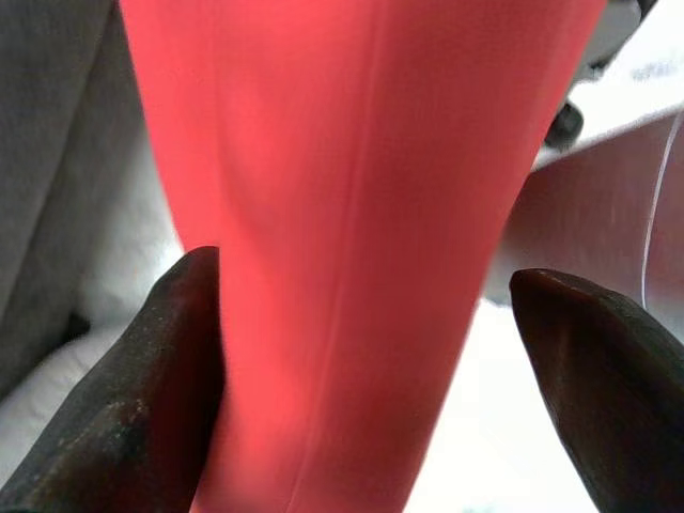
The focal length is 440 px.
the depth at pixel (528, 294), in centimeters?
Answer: 9.1 centimeters
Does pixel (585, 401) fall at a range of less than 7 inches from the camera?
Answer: yes
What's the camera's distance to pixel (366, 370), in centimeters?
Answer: 6.4 centimeters
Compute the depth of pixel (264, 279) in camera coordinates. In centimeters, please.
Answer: 6.2 centimeters
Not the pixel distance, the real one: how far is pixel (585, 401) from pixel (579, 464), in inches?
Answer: 0.5 inches
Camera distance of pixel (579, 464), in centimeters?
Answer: 7.5 centimeters
